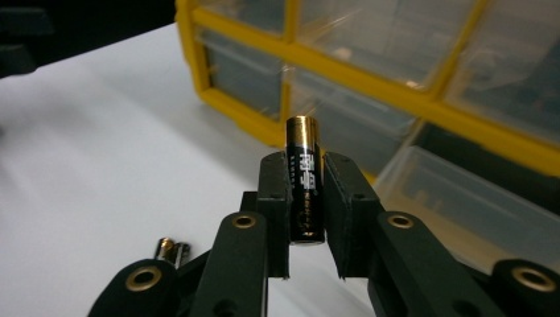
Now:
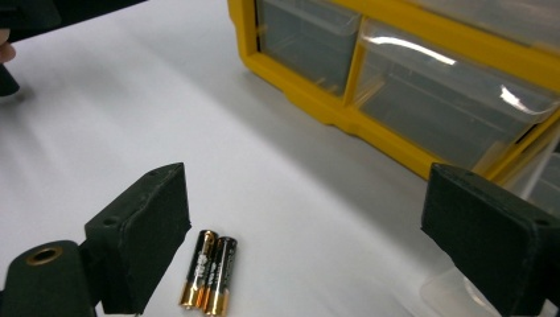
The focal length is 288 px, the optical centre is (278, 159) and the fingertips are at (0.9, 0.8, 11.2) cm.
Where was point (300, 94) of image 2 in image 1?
[247, 122]
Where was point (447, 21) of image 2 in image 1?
[339, 63]
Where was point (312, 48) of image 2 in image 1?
[253, 84]
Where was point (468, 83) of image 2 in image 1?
[359, 108]
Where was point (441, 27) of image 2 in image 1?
[335, 67]
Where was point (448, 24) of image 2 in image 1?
[340, 65]
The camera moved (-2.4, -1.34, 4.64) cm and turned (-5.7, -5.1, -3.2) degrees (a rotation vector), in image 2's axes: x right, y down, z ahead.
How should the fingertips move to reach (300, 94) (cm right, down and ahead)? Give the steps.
Same point in image 1: (247, 122)
Lens distortion: small
Corrected for the turn = (247, 122) rotated by (5.7, 5.1, 3.2) degrees = (275, 92)
Parallax in x = 275 - 300 = -25 px
Pixels from centre = 275 - 278 = -3 px
Depth = (focal length × move right - pixels from centre × move ahead) / parallax = (288 × (-2.4) - (-3) × 4.64) / (-25) = (-691.2 - (-13.92)) / (-25) = -677.28 / (-25) = 27.1 cm
Right of the camera = (x - centre x) × depth / focal length = (300 - 278) × 27.1 / 288 = 2.1 cm
Down from the camera = (y - centre y) × depth / focal length = (94 - 159) × 27.1 / 288 = -6.1 cm
Offset = (right, down, depth) - fingertips = (2.1, -6.1, 27.1) - (0.9, 0.8, 11.2) = (1.2, -6.9, 15.9) cm
Between the fingers? no
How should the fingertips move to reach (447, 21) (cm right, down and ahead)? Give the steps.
Same point in image 1: (339, 63)
Lens distortion: small
Corrected for the turn = (339, 63) rotated by (5.7, 5.1, 3.2) degrees = (376, 32)
Parallax in x = 376 - 447 = -71 px
Pixels from centre = 376 - 278 = 98 px
Depth = (focal length × move right - pixels from centre × move ahead) / parallax = (288 × (-2.4) - 98 × 4.64) / (-71) = (-691.2 - 454.72) / (-71) = -1145.92 / (-71) = 16.1 cm
Right of the camera = (x - centre x) × depth / focal length = (447 - 278) × 16.1 / 288 = 9.4 cm
Down from the camera = (y - centre y) × depth / focal length = (21 - 159) × 16.1 / 288 = -7.7 cm
Offset = (right, down, depth) - fingertips = (9.4, -7.7, 16.1) - (0.9, 0.8, 11.2) = (8.5, -8.5, 4.9) cm
Between the fingers? no
